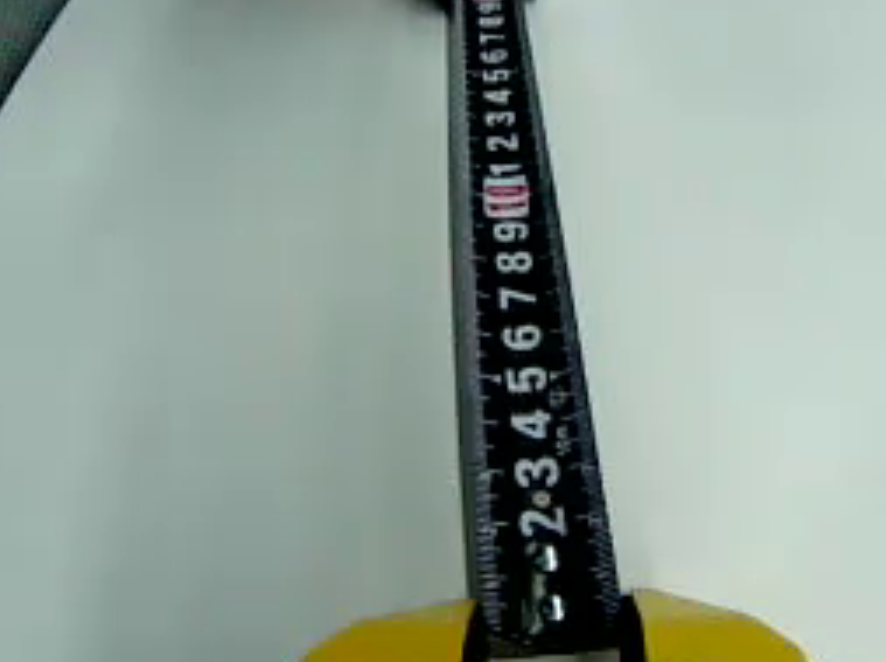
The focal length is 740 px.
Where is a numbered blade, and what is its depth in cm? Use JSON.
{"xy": [541, 541], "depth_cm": 11.9}
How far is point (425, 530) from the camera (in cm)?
14.3
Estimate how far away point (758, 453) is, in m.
0.146
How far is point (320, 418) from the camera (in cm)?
16.1
